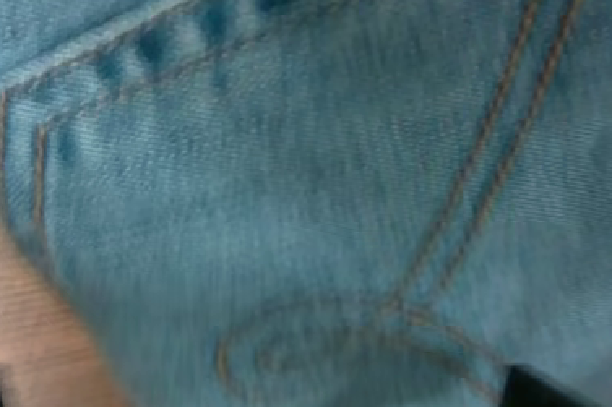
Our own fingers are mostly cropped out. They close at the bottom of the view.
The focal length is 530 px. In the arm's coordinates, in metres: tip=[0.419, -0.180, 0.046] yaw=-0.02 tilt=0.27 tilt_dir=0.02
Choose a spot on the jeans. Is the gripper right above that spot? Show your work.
Jeans: pixel (361, 143)
Going straight down, the gripper lands at: (202, 254)
Gap right in the picture ≈ 0.041 m
Gap up in the picture ≈ 0.028 m
Picture right, in the arm's axes = (cos(yaw), sin(yaw)) = (cos(-0.02), sin(-0.02)) = (1.000, -0.020)
Picture up, in the arm's axes = (-sin(yaw), cos(yaw)) = (0.020, 1.000)
Move = gap right · picture right + gap up · picture up = 0.041 · (1.000, -0.020) + 0.028 · (0.020, 1.000) = (0.042, 0.027) m
Target = tip + move = (0.419, -0.180) + (0.042, 0.027) = (0.461, -0.153) m
Distance to move = √(0.042² + 0.027²) = 0.050 m
Lined up (within 0.02 m)? 0.050 ≥ 0.02, so no
